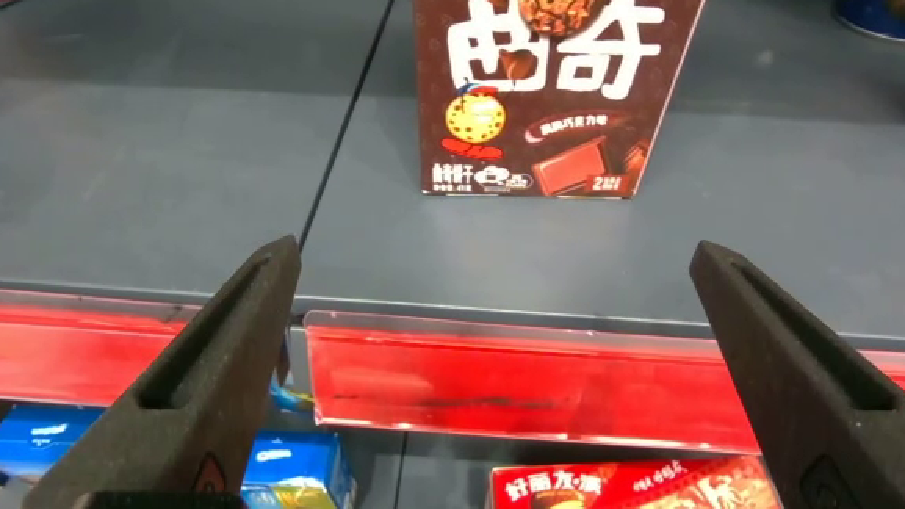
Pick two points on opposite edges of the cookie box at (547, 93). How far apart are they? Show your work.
Real size: about 8.8 cm
Edges: (418, 93), (672, 93)
Size in the image = 672 - 418 = 254 px
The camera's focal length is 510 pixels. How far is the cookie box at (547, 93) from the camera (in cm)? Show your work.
Depth = focal length * real size / size in the image = 510 * 8.8 / 254 = 17.7 cm
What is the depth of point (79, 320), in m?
0.18
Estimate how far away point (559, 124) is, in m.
0.19
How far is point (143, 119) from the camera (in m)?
0.25
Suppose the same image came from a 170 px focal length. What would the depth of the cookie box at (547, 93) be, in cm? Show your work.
Depth = focal length * real size / size in the image = 170 * 8.8 / 254 = 5.9 cm
